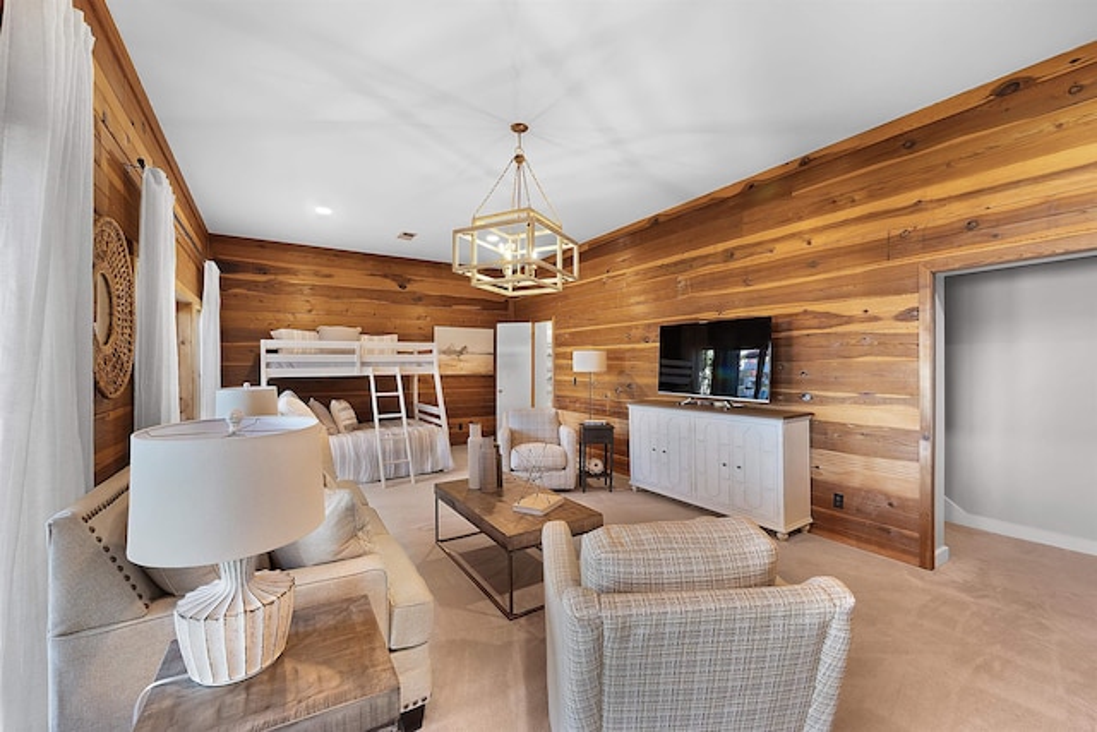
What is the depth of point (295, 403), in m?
3.912
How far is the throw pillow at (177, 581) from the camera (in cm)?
146.2
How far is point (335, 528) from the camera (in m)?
1.698
